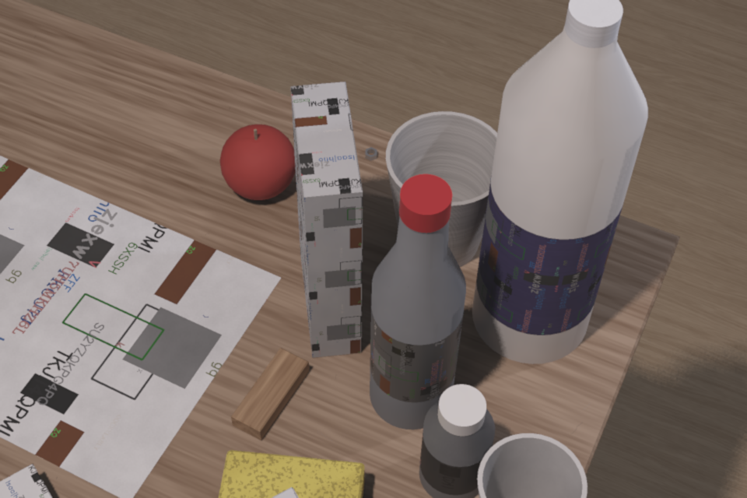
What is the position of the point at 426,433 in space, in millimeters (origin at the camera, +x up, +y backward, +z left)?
(-119, -791, -34)

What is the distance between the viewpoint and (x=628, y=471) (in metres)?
1.864

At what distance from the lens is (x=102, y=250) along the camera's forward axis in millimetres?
958

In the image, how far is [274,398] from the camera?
34.12 inches

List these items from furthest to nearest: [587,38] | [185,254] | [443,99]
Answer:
[443,99]
[185,254]
[587,38]

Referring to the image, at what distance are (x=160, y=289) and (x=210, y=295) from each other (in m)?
0.039

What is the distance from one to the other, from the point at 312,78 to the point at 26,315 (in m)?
1.474

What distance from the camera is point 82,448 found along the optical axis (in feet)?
2.815

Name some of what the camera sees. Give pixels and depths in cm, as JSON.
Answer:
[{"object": "bottle", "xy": [416, 308], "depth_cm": 75.1}]

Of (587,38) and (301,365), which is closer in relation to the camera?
(587,38)

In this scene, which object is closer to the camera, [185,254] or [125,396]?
[125,396]

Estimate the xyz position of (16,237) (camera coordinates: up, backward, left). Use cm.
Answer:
(0.9, -96.5, 28.1)

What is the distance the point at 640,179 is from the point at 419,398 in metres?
1.461

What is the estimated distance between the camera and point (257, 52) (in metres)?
2.379

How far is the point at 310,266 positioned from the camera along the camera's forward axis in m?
0.809

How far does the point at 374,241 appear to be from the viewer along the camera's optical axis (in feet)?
3.174

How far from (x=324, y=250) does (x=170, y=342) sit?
0.585ft

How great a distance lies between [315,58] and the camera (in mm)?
2371
